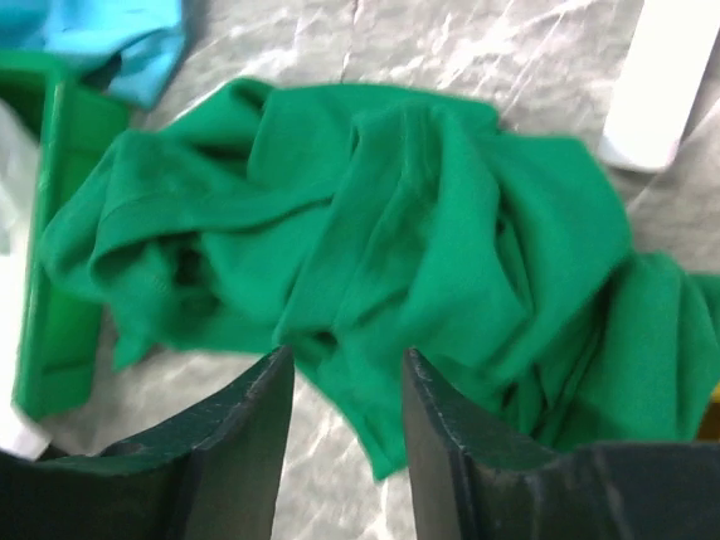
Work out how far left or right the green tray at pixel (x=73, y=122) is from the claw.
It's 0.171 m to the left.

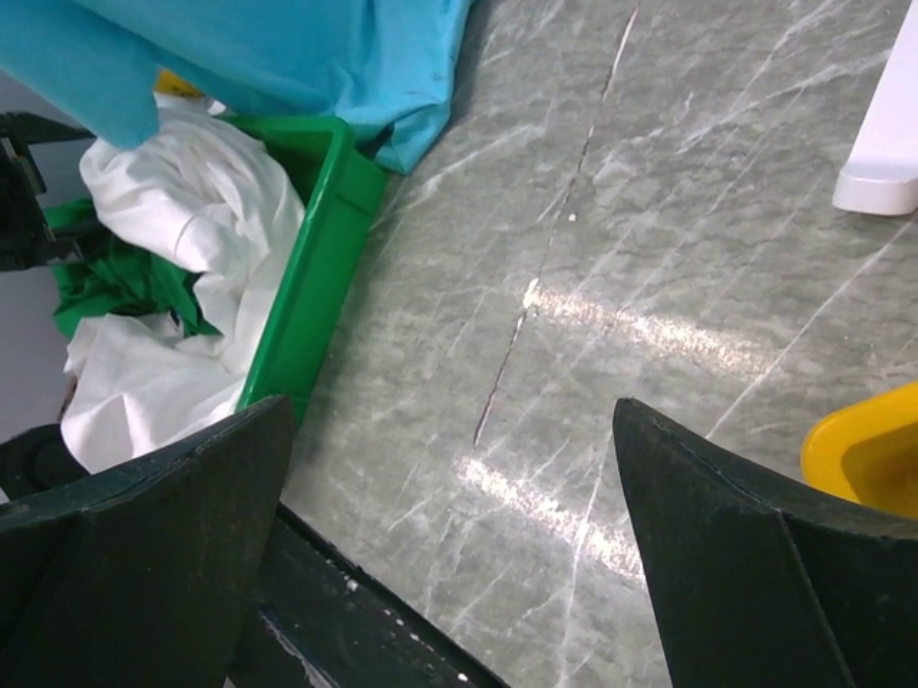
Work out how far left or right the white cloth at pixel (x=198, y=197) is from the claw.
It's 0.199 m to the left.

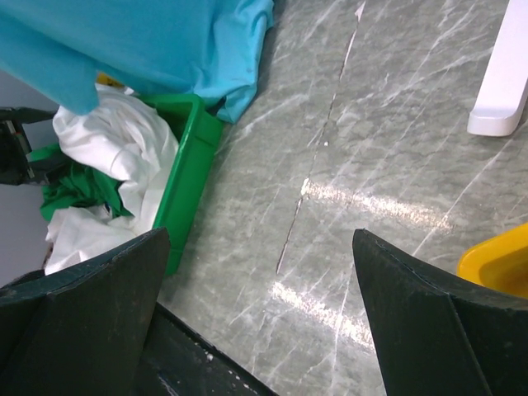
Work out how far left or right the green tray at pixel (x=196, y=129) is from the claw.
It's 0.089 m to the left.

